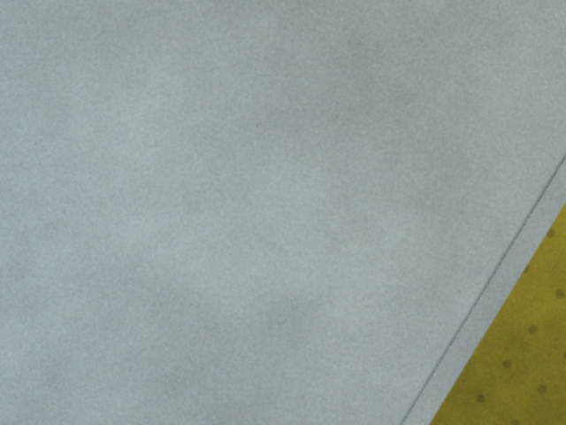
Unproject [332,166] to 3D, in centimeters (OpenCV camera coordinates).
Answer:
(1.3, -1.2, 23.5)

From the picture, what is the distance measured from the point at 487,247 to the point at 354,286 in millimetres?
37

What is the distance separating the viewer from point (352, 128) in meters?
0.234

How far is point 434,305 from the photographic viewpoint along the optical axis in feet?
0.777

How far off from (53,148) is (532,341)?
2.180ft

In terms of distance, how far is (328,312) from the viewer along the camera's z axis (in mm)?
237

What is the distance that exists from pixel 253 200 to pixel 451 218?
52 millimetres

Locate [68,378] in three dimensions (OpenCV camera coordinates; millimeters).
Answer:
(-57, 44, 238)

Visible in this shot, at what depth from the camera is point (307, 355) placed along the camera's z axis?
238 mm

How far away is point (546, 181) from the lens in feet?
0.770

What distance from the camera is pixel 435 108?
23.4 cm

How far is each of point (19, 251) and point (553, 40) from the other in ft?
0.493

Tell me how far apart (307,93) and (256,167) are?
0.024 m

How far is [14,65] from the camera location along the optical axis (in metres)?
0.233

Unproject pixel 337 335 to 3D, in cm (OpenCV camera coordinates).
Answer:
(1.4, 3.2, 23.7)

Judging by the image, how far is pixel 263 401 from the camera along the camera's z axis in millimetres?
238

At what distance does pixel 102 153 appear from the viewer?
9.24 inches

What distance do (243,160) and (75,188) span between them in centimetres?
4.5
